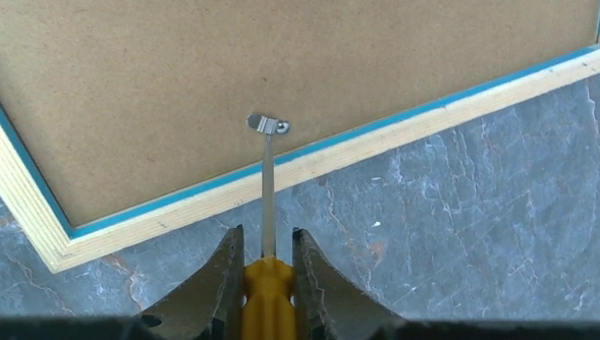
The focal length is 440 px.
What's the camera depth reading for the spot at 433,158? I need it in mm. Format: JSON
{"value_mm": 278}
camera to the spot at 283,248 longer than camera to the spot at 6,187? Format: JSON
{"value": true}
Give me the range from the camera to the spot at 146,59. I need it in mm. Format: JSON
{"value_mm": 188}
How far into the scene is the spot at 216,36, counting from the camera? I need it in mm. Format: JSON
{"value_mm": 194}
